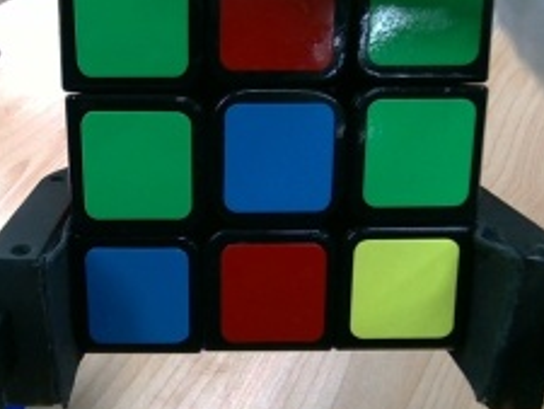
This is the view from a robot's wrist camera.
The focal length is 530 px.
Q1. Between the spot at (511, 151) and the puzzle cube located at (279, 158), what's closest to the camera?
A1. puzzle cube located at (279, 158)

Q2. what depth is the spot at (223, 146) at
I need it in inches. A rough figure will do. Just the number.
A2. 3

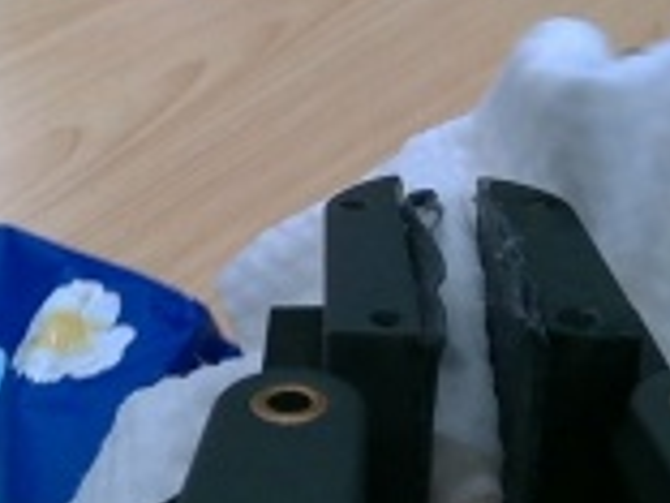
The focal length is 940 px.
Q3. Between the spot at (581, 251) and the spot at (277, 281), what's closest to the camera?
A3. spot at (581, 251)

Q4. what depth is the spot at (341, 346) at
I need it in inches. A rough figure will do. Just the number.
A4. 3

